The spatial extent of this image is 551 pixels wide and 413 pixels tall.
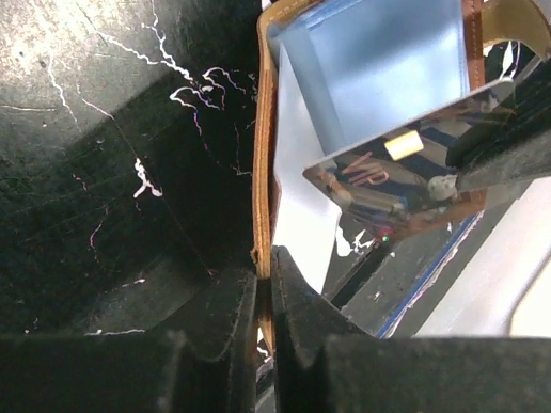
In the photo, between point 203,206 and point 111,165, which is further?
point 203,206

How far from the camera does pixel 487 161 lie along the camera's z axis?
0.125 meters

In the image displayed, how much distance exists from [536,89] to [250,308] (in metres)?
0.088

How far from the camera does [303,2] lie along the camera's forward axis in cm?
14.9

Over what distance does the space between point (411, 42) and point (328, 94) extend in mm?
34

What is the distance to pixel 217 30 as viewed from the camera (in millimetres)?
140

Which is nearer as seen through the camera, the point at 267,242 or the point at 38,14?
the point at 38,14

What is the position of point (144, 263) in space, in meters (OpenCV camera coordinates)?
(-0.044, 0.019, 0.155)

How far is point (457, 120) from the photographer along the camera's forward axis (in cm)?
12.0

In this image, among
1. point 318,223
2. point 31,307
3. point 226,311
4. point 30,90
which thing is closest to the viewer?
point 226,311

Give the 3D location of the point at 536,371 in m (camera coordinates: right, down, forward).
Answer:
(0.018, 0.012, 0.032)

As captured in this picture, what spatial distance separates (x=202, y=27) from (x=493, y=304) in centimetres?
52.6

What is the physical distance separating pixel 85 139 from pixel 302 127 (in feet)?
0.252

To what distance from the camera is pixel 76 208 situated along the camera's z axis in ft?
0.428

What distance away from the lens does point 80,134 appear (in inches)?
4.84

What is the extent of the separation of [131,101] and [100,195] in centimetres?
2.9

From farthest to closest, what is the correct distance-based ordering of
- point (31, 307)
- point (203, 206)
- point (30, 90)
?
point (203, 206)
point (31, 307)
point (30, 90)

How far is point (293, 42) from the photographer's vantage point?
14.9cm

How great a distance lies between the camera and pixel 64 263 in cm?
13.4

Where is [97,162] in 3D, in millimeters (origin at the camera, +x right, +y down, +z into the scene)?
(-50, -12, 130)

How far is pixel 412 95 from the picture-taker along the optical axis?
17.2 centimetres

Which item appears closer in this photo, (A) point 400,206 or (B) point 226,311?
(B) point 226,311

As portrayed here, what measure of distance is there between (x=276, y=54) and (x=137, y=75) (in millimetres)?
47
